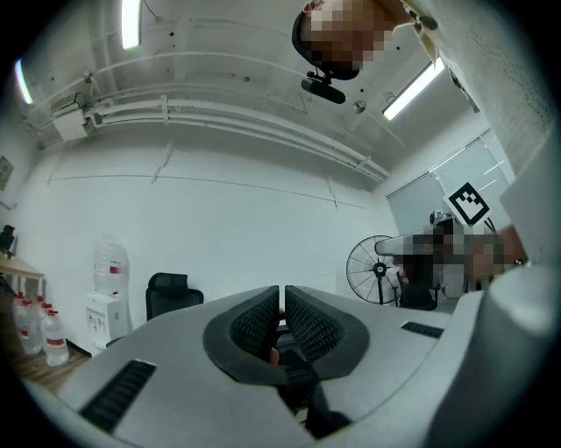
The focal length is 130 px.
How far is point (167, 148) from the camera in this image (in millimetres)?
1558

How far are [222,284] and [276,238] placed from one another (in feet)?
2.707

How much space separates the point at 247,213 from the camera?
5.392ft

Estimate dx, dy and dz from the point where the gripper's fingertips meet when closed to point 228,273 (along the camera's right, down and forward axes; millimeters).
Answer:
(-565, 491, 1182)

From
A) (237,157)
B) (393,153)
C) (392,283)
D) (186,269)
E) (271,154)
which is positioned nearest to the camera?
(186,269)

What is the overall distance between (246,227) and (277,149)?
5.825 ft

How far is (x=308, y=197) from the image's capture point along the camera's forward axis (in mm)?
2168

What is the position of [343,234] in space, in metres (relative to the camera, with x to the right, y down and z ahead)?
(1.057, 0.209, 2.146)

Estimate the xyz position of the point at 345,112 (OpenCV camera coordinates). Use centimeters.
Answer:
(145.8, -248.7, 232.4)

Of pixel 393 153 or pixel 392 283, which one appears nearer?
pixel 392 283

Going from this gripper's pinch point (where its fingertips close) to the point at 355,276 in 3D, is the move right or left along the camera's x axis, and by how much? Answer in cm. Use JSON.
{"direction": "right", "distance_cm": 100.6}

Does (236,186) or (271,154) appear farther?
(271,154)

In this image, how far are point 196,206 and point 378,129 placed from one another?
4233 mm

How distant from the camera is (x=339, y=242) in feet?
6.684

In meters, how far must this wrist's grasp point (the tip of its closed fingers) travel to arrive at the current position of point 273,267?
1.468

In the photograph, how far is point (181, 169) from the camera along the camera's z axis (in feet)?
5.028

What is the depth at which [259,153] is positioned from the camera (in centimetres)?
219.6

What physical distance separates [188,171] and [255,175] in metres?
0.969

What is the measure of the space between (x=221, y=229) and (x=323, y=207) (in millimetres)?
1624

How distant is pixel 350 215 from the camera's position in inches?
95.18

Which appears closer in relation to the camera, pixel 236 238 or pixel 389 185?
pixel 236 238

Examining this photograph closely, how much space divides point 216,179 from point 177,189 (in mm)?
521

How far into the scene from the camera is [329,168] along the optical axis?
2836 millimetres

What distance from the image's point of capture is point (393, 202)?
103.59 inches

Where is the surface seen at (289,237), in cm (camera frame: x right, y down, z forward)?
(11.0, 20.7, 173.0)

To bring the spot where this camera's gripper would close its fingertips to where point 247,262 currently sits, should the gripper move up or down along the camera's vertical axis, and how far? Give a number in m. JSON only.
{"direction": "down", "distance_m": 0.394}

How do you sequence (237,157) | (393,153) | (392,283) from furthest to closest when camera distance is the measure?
(393,153), (237,157), (392,283)
